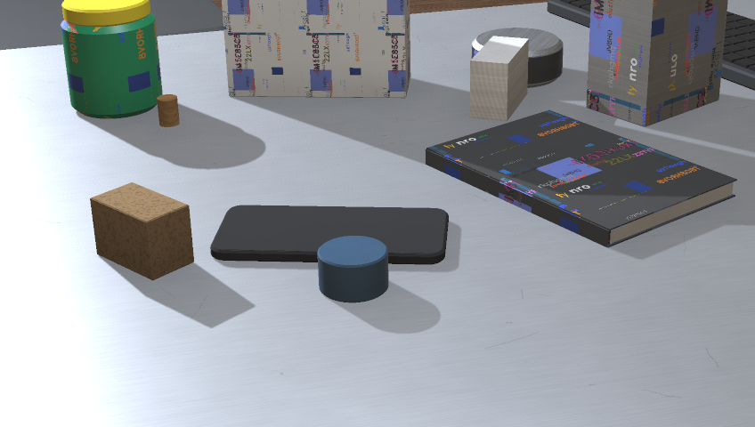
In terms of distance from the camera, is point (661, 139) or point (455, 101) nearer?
point (661, 139)

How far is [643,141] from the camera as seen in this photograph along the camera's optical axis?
1.05 meters

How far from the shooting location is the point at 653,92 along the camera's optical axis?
42.17 inches

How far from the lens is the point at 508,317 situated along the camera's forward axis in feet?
2.59

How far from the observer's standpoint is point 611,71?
109.1 centimetres

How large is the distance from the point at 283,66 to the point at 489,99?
7.63 inches

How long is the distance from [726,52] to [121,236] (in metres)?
0.63

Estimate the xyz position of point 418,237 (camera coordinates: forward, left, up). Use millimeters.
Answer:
(877, -28, -16)

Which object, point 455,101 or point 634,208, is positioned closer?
point 634,208

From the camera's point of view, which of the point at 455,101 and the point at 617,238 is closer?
the point at 617,238

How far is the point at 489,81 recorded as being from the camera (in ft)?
3.58

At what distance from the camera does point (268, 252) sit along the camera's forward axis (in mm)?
863

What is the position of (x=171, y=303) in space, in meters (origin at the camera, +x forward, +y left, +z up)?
(0.816, 0.131, -0.057)

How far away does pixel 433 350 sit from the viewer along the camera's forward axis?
0.76 metres

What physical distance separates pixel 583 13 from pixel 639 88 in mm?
299

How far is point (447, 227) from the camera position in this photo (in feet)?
2.93

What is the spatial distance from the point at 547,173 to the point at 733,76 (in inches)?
12.15
